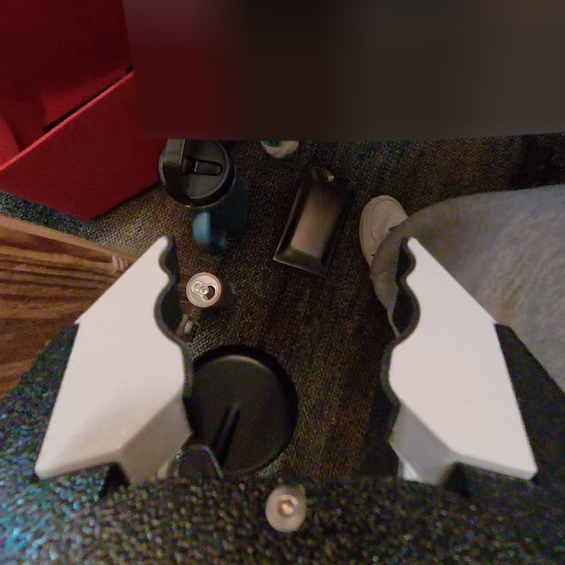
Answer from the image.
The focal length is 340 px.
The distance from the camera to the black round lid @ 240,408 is 67.2 cm.
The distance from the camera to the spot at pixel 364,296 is 69.8 cm.
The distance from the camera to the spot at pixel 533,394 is 7.1 cm.
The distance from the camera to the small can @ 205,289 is 54.6 cm.
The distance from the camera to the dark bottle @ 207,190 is 44.2 cm.
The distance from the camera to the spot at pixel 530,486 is 5.7 cm.
